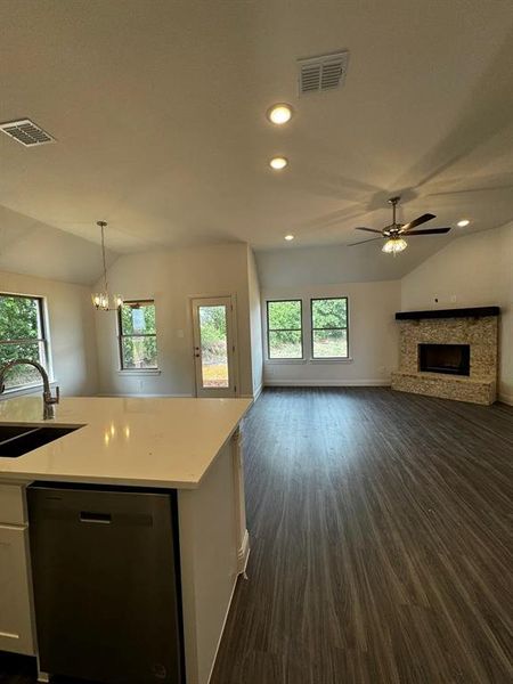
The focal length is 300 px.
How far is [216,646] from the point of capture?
1345mm

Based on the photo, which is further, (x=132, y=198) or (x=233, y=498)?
(x=132, y=198)

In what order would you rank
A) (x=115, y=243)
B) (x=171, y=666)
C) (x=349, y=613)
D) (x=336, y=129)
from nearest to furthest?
1. (x=171, y=666)
2. (x=349, y=613)
3. (x=336, y=129)
4. (x=115, y=243)

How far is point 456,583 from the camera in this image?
169 centimetres

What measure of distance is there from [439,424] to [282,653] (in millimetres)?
3755

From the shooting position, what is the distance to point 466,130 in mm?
2430

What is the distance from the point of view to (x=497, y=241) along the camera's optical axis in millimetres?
5145

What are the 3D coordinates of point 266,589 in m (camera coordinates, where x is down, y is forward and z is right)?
(1.39, 1.68, 0.05)

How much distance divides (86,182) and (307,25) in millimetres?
2547

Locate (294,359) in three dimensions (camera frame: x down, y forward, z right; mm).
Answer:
(412, 7020, 891)

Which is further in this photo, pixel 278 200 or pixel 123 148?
pixel 278 200

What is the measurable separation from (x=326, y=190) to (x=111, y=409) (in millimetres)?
3200

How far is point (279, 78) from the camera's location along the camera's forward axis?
6.06 feet

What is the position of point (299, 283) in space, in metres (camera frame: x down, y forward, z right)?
(-1.33, 6.80, 0.97)

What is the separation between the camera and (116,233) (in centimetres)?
471

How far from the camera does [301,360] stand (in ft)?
22.9

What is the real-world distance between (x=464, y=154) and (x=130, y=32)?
2887mm

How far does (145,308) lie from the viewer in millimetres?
6051

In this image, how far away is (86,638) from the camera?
1.18 m

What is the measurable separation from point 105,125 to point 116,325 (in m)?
4.53

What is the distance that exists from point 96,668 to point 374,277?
6805 millimetres

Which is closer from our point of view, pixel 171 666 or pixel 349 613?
pixel 171 666

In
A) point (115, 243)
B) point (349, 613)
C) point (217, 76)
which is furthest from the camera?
point (115, 243)
